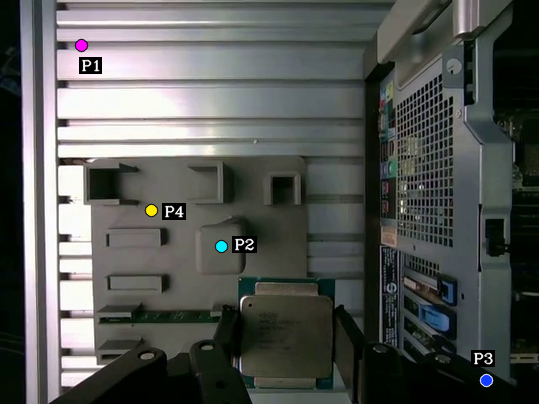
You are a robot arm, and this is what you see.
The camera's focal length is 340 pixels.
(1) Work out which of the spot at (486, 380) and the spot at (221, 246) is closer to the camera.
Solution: the spot at (486, 380)
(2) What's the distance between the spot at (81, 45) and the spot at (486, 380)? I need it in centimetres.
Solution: 41.3 cm
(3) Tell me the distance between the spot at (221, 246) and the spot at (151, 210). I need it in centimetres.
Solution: 16.6 cm
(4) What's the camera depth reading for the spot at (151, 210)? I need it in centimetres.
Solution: 33.5 cm
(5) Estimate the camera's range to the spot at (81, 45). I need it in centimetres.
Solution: 33.9 cm
